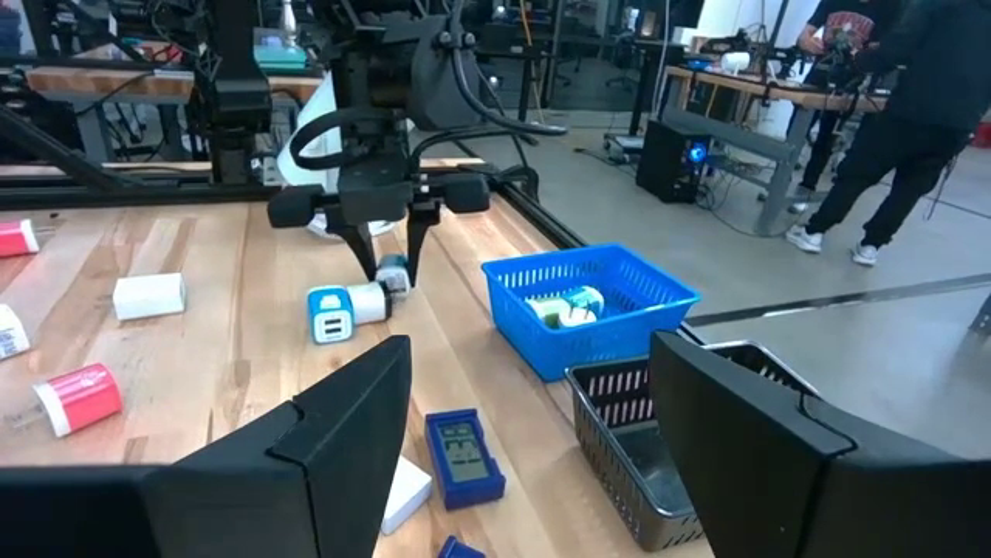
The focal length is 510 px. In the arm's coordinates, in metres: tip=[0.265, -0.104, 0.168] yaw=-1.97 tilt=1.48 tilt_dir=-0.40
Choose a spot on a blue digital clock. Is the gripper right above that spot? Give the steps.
Blue digital clock: at (469, 478)
Going straight down, the gripper lands: below the picture
Error right in the picture ≈ -0.014 m
Error up in the picture ≈ 0.124 m
Picture right, in the arm's axes = (cos(yaw), sin(yaw)) = (cos(-1.97), sin(-1.97)) = (-0.389, -0.921)
Picture up, in the arm's axes = (-sin(yaw), cos(yaw)) = (0.921, -0.389)
Move = error right × picture right + error up × picture up = -0.014 × (-0.389, -0.921) + 0.124 × (0.921, -0.389) = (0.120, -0.035) m
Goal = tip + move = (0.265, -0.104) + (0.120, -0.035) = (0.385, -0.139) m
Distance to move = √(0.120² + (-0.035)²) = 0.125 m
Lined up (within 0.02 m)? 0.125 ≥ 0.02, so no
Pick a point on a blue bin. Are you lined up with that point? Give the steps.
Blue bin: at (624, 332)
Going straight down, the gripper lands: below the picture
Error right in the picture ≈ 0.097 m
Error up in the picture ≈ 0.239 m
Picture right, in the arm's axes = (cos(yaw), sin(yaw)) = (cos(-1.97), sin(-1.97)) = (-0.389, -0.921)
Picture up, in the arm's axes = (-sin(yaw), cos(yaw)) = (0.921, -0.389)
Move = error right × picture right + error up × picture up = 0.097 × (-0.389, -0.921) + 0.239 × (0.921, -0.389) = (0.182, -0.182) m
Goal = tip + move = (0.265, -0.104) + (0.182, -0.182) = (0.447, -0.286) m
Distance to move = √(0.182² + (-0.182)²) = 0.257 m
Lined up (within 0.02 m)? 0.257 ≥ 0.02, so no
